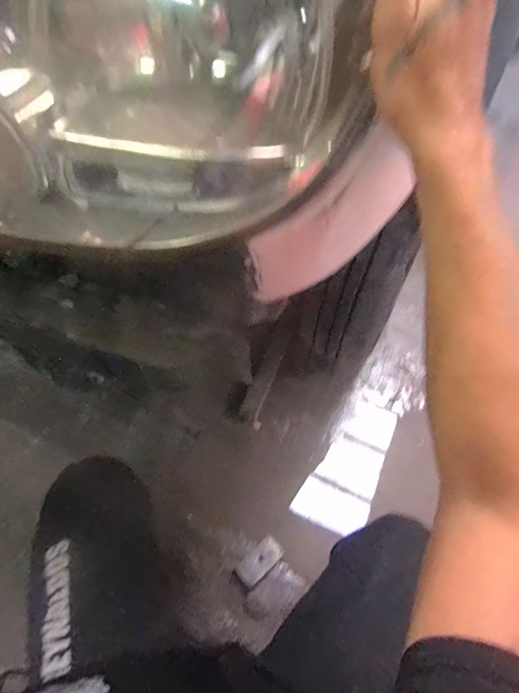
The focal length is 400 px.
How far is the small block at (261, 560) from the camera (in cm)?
81.1
